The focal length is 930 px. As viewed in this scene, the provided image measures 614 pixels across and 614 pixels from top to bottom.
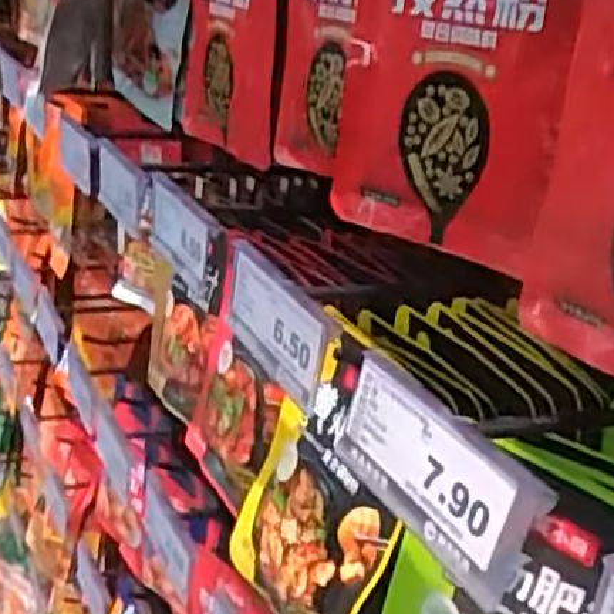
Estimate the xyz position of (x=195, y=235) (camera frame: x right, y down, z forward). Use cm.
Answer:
(-6.3, -4.0, 51.8)

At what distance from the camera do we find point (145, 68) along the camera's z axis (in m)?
0.885

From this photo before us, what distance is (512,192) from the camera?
385 mm

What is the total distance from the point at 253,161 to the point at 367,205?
0.196 m

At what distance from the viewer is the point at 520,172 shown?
1.238 ft

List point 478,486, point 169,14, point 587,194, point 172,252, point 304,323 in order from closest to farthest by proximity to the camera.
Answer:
point 478,486
point 587,194
point 304,323
point 172,252
point 169,14

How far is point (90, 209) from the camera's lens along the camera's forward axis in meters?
1.099

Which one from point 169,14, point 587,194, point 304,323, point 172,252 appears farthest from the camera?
point 169,14

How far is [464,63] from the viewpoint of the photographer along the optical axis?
0.381 metres

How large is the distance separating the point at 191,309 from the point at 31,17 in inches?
24.97

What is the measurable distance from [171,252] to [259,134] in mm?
104

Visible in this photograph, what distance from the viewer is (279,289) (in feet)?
1.413

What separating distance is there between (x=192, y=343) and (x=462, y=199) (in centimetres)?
34.2

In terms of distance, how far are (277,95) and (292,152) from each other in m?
0.036

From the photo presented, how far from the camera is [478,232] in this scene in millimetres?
405

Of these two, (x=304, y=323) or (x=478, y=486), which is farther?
(x=304, y=323)

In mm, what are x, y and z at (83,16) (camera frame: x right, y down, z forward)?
(-215, -278, 889)

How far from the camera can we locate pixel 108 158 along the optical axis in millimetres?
657

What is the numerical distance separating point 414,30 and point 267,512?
0.270 meters

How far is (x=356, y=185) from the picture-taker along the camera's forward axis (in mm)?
443

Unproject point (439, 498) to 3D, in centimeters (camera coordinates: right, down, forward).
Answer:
(4.5, 6.5, 31.7)

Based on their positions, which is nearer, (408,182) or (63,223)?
(408,182)

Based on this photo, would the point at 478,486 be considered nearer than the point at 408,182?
Yes
